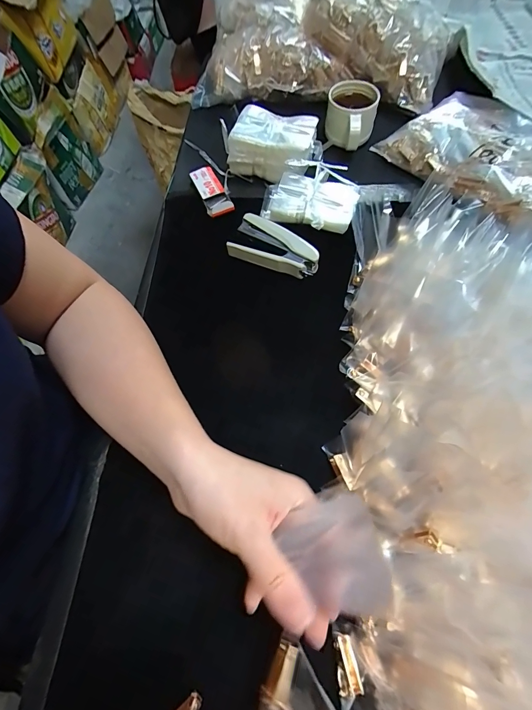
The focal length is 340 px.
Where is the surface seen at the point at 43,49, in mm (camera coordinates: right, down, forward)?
(-816, -1119, 1265)

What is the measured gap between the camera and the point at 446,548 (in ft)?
0.80

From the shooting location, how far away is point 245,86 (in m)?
0.49

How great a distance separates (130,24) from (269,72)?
199.1 centimetres

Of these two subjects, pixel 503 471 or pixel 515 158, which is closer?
pixel 503 471

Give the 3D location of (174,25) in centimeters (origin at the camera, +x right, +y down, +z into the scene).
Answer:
(-28.5, -102.9, 107.5)

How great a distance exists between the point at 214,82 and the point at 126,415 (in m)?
0.52

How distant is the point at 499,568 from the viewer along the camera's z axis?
23.0 centimetres

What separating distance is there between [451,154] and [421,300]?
209mm

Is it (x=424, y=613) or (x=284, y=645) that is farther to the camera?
(x=424, y=613)

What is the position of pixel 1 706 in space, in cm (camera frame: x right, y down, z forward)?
(-61.7, 82.0, 80.3)

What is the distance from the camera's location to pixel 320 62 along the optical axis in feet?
1.52

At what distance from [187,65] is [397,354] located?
4.064 feet

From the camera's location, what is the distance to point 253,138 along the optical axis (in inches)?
15.86

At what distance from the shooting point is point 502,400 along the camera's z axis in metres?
0.24

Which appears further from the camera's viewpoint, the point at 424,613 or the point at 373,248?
the point at 373,248

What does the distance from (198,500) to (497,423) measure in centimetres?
21.1

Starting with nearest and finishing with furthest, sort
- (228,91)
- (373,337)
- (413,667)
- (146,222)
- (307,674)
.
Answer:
(307,674) → (413,667) → (373,337) → (228,91) → (146,222)

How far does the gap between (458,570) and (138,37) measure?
2552mm

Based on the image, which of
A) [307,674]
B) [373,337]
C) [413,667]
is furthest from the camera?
[373,337]

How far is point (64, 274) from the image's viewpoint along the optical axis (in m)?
0.28

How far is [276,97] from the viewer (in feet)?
1.65

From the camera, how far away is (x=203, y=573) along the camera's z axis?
0.27m
